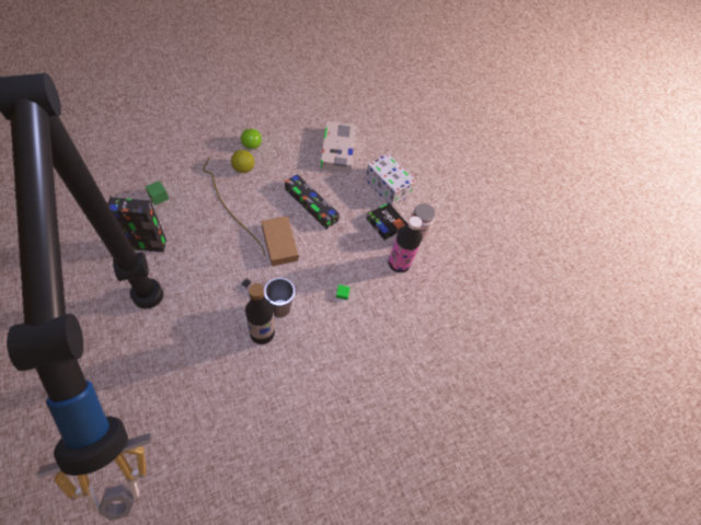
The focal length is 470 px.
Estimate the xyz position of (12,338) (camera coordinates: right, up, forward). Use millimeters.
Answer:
(-371, -84, 512)

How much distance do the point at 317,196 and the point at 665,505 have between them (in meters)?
1.11

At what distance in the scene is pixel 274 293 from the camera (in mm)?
1141

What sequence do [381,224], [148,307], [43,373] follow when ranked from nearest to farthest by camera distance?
[43,373], [148,307], [381,224]

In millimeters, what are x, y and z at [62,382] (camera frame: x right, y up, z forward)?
(-334, -139, 541)

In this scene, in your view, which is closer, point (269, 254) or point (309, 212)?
point (269, 254)

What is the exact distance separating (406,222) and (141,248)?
2.325 feet

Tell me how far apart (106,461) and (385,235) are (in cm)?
87.7

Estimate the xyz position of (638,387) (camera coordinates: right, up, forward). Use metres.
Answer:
(0.719, -0.314, 1.166)

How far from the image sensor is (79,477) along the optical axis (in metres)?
0.60

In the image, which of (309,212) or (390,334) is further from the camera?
(309,212)

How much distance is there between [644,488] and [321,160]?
1.15 m

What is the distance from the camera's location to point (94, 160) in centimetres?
133.7

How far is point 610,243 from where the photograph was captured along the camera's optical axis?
4.571 feet

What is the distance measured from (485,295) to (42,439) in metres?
1.08

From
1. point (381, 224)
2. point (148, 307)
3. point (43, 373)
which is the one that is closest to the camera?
point (43, 373)

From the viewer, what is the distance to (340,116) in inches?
60.62

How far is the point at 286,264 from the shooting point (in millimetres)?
1234

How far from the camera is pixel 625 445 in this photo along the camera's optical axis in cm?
108.9

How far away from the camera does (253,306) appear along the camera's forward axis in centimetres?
96.8

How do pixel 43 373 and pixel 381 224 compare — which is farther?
pixel 381 224

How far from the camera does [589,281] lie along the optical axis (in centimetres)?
131.4

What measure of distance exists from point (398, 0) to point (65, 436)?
195.4cm
